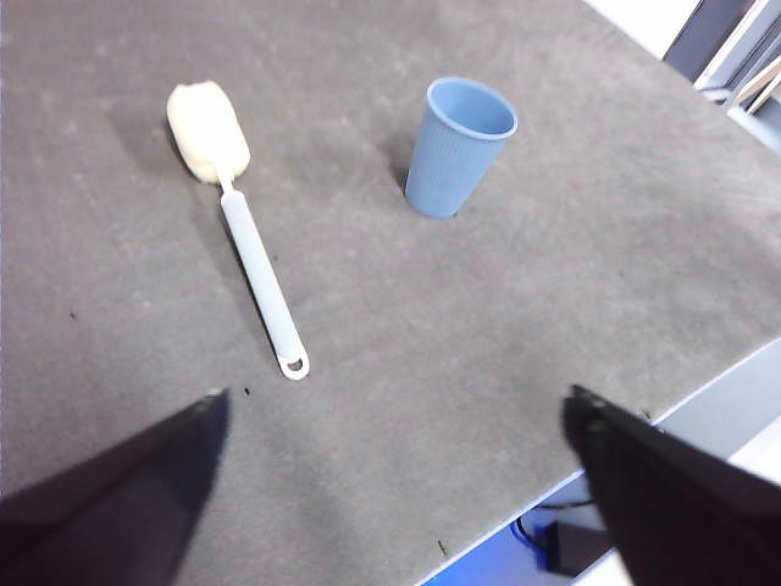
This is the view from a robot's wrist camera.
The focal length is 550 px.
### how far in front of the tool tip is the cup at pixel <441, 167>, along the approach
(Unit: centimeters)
About 37.2 centimeters.

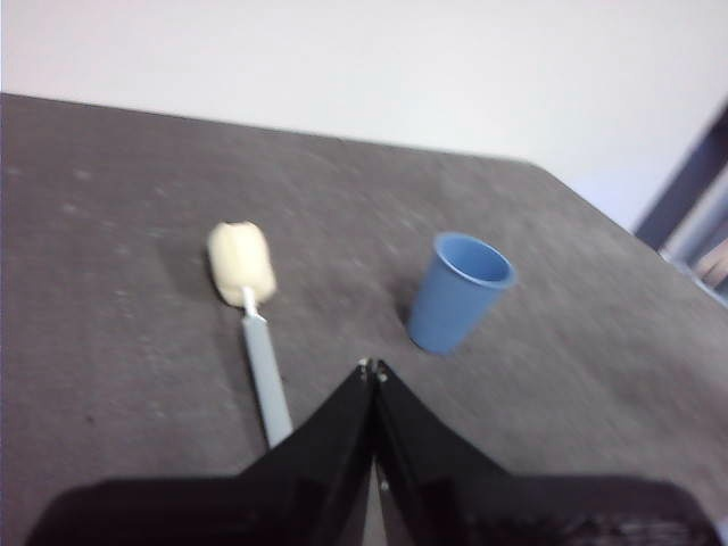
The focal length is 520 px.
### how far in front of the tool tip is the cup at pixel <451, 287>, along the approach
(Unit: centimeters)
About 33.0 centimeters.

